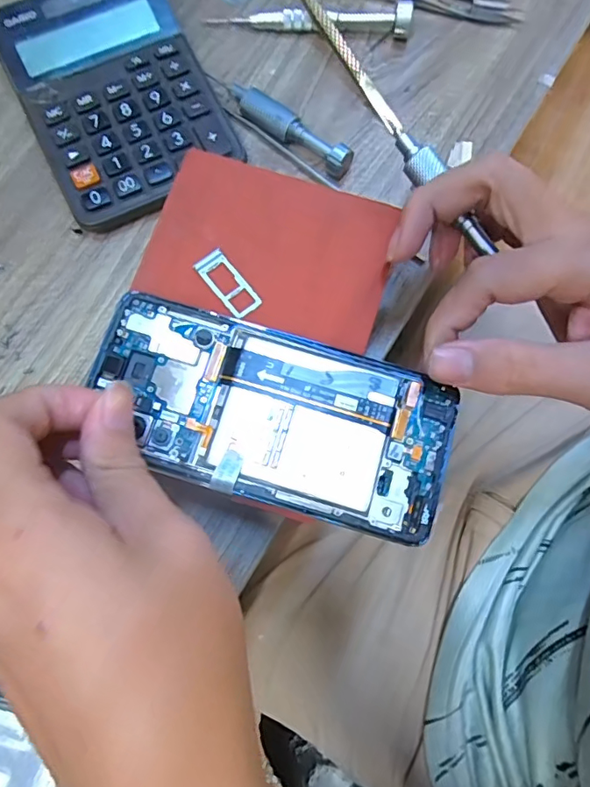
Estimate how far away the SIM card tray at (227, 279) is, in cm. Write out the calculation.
Opposite edges: (203, 256), (250, 314)
Physical size across the line of sight ≈ 3.5 cm
Size in the image = √((250 - 203)² + (314 - 256)²) = 75 px
Focal length ≈ 510 px
Depth = focal length × physical size / size in the image = 510 × 3.5 / 75 = 23.8 cm
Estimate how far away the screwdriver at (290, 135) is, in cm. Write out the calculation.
Opposite edges: (229, 89), (349, 169)
Physical size across the line of sight ≈ 8.5 cm
Size in the image = √((349 - 229)² + (169 - 89)²) = 144 px
Depth = focal length × physical size / size in the image = 510 × 8.5 / 144 = 30.1 cm
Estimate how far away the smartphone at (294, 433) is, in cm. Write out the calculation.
Opposite edges: (91, 369), (445, 466)
Physical size across the line of sight ≈ 16.0 cm
Size in the image = √((445 - 91)² + (466 - 369)²) = 367 px
Depth = focal length × physical size / size in the image = 510 × 16.0 / 367 = 22.2 cm
